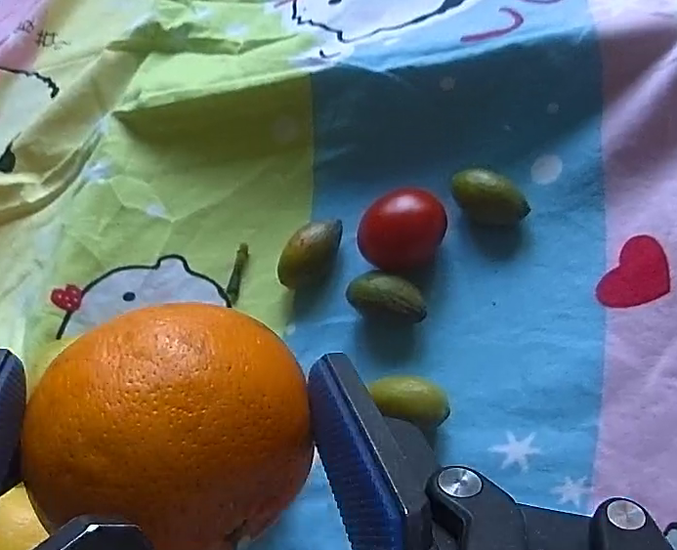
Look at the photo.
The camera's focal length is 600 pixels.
### Which of the bedsheet at (465, 50) and the point at (560, 446) is at the greater distance from the camera? Tell me briefly.
The bedsheet at (465, 50), it's more distant.

### Let me know the depth of the red tomato at (401, 231). Tell me briefly.
Roughly 21.0 centimeters from the viewpoint.

### Tell me the distance between the camera and the orange at (169, 436). Tell me briefly.
I'd say 9.7 centimeters.

### Say which is more distant from the camera: the point at (181, 473) or the point at (379, 2). Tell me briefly.
Probably the point at (379, 2).

### What's the camera's distance to the point at (518, 290)? Tell me briefly.
20.7 centimeters from the camera.

### Any idea how far the orange at (169, 436) is from the point at (431, 398)? Tell me briefly.
Roughly 10.9 centimeters in a straight line.

### Which one's nearer, the point at (227, 482) or the point at (584, 299)? Tell me briefly.
The point at (227, 482) sits closer.

